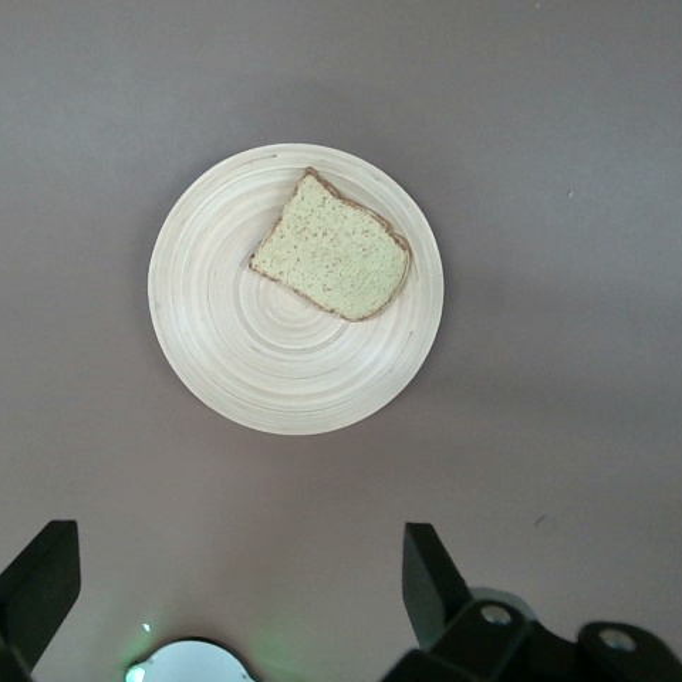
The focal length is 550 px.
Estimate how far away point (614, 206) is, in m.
0.56
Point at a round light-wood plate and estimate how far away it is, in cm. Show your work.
Position in the image: (269, 361)
Edge pixels: (164, 223), (426, 354)
Size in pixels = sqrt((426 - 164)^2 + (354 - 223)^2) = 293 px
Actual size ≈ 29.9 cm
Distance = focal length * actual size / size in pixels = 550 * 29.9 / 293 = 56.1 cm
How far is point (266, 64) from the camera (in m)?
0.55
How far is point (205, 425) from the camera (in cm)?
65.4
